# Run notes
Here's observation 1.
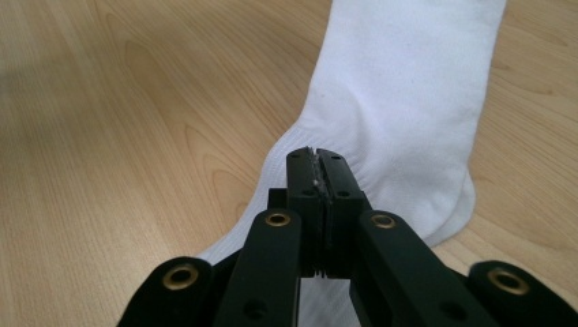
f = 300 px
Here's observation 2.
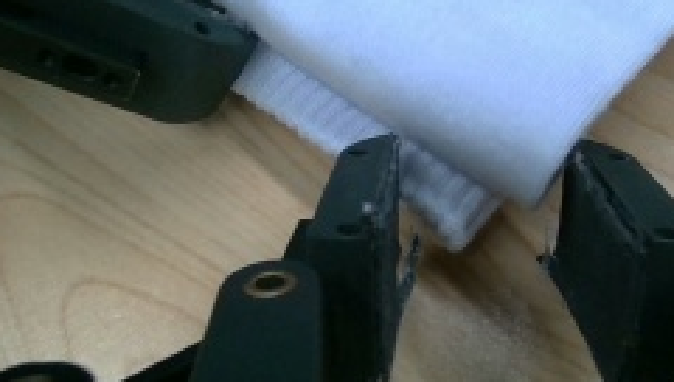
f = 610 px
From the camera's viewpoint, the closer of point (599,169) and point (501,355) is point (599,169).
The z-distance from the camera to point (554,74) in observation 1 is 21.9cm.
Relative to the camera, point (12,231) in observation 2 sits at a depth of 13.5cm.
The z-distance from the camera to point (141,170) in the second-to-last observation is 19.4cm.
